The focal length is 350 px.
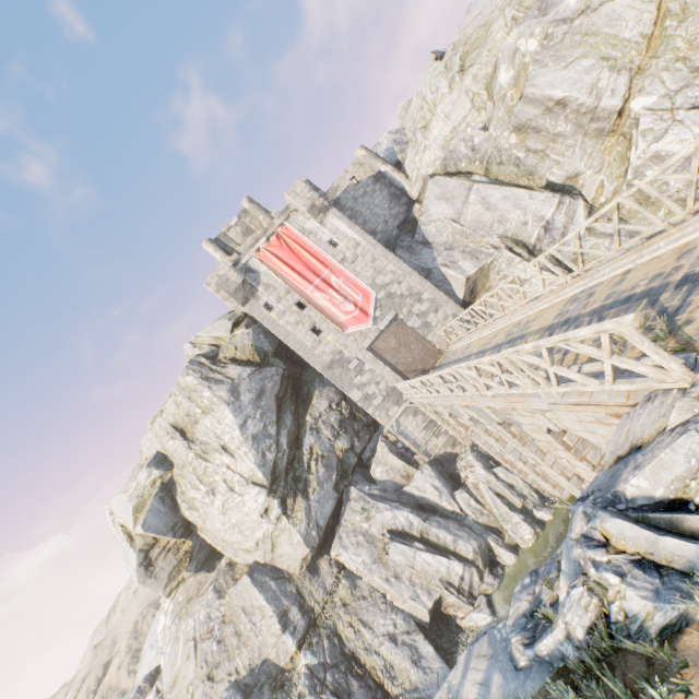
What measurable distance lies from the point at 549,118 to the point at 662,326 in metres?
20.1

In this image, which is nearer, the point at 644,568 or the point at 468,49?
the point at 644,568

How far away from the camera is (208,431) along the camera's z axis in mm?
22266

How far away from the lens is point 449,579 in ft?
57.1

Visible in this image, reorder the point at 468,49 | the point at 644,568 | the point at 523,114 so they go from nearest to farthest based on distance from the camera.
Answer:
the point at 644,568 → the point at 523,114 → the point at 468,49

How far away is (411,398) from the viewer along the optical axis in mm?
20391

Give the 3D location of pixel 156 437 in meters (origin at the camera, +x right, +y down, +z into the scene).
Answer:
(-14.08, 6.42, 25.53)

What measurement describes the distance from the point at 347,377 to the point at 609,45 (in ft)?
68.9

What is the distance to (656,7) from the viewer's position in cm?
1486

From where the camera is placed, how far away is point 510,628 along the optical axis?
12.0ft

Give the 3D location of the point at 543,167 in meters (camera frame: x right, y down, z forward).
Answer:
(11.54, -10.82, 20.80)

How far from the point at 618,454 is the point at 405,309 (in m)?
18.6

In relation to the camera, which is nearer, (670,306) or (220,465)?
(670,306)

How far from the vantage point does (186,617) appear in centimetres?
2228

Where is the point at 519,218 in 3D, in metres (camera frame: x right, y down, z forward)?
(10.36, -7.96, 21.31)

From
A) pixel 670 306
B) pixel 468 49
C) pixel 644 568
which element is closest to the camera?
pixel 644 568

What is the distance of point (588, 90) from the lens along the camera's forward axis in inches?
680

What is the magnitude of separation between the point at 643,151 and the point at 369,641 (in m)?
26.9

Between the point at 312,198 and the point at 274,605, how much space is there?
967 inches

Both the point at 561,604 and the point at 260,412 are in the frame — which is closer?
the point at 561,604

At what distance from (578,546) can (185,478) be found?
25.1 metres

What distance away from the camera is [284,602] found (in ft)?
63.9

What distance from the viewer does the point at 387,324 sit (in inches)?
892
